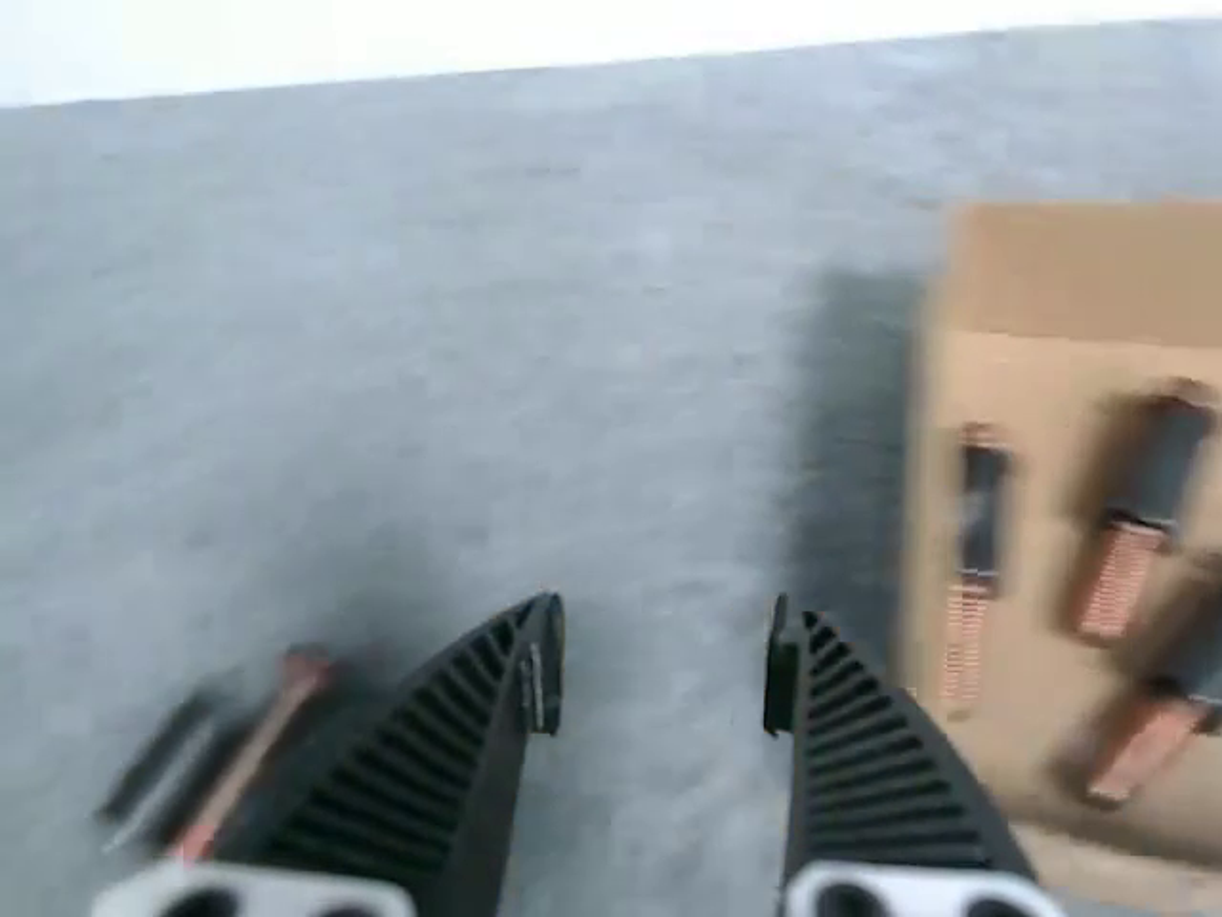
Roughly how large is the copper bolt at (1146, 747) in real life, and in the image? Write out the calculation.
Actual size ≈ 2.8 cm
Opposite edges: (1108, 803), (1182, 697)
Apparent size = √((1182 - 1108)² + (803 - 697)²) = 129 px
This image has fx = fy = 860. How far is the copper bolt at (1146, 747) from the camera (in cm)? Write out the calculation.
Depth = focal length × actual size / apparent size = 860 × 2.8 / 129 = 18.7 cm
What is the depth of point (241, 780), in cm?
20.7
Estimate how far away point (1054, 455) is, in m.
0.230
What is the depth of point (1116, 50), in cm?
31.9
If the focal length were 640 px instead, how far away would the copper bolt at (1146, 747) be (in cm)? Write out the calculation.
Depth = focal length × actual size / apparent size = 640 × 2.8 / 129 = 13.9 cm
